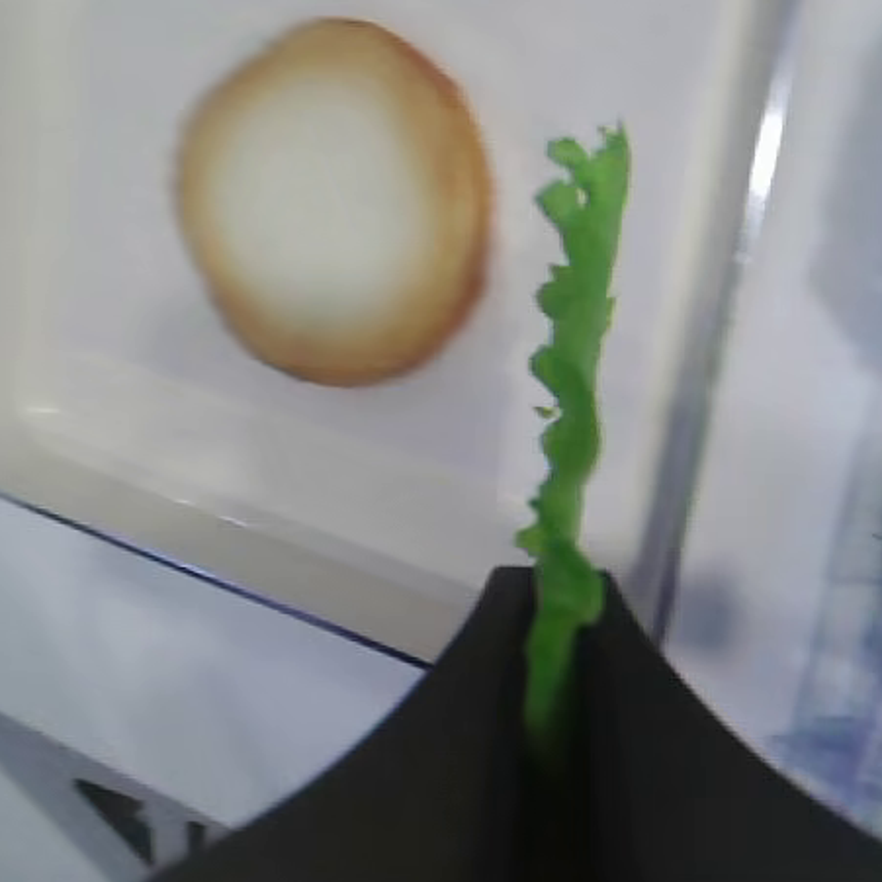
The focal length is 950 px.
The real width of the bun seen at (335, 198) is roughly 3.4 inches.
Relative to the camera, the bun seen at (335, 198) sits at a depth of 10.0 inches.
